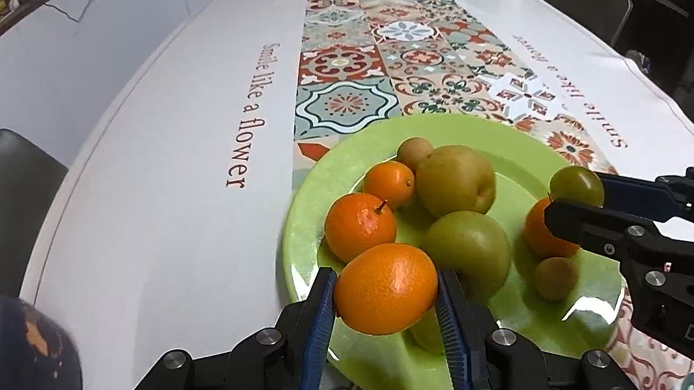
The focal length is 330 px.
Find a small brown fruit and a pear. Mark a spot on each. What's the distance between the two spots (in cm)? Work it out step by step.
Small brown fruit: at (556, 278), depth ≈ 15.9 cm
Pear: at (461, 180), depth ≈ 17.7 cm
Gap in the image plane ≈ 7.6 cm
Depth gap = 17.7 − 15.9 = 1.8 cm
Straight-line distance = √(gap in the image plane² + depth gap²) = √(7.6² + 1.8²) = 7.8 cm
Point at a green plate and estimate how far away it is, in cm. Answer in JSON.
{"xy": [526, 153], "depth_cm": 23.7}
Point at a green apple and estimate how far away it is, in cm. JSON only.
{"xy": [465, 247], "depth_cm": 14.6}
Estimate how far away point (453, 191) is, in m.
0.177
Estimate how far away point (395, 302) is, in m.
0.101
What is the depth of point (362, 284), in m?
0.103
